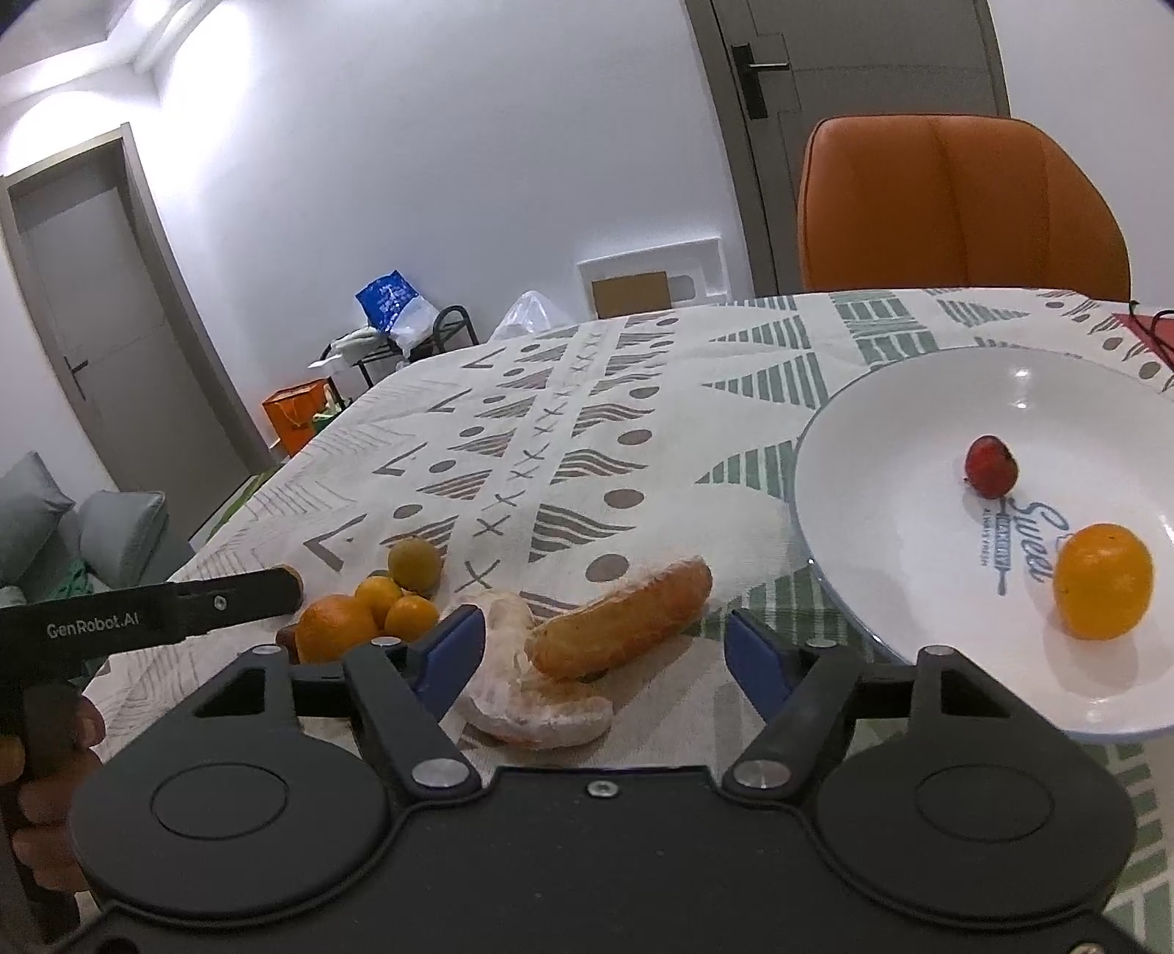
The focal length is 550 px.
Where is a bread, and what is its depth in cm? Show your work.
Location: (596, 637)
Edges: (533, 665), (711, 585)
Size in the image = sqrt((711 - 533)^2 + (665 - 585)^2) = 195 px
Real size ≈ 6.8 cm
Distance = focal length * real size / size in the image = 550 * 6.8 / 195 = 19.2 cm
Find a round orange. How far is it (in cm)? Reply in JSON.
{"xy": [413, 614], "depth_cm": 21.3}
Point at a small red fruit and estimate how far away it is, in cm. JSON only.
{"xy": [992, 472], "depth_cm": 18.2}
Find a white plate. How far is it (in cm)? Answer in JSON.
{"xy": [907, 548], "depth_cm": 18.5}
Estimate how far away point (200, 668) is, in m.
0.239
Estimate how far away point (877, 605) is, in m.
0.150
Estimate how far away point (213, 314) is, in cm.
212.3
